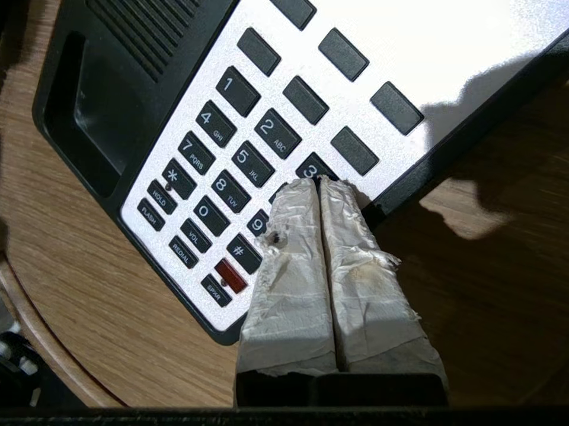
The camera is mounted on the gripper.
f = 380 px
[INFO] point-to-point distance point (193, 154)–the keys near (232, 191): 20 mm.
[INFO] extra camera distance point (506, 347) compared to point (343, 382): 80 mm.
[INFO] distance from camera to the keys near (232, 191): 134 mm.
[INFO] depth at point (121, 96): 155 mm.
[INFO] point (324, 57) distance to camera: 107 mm.
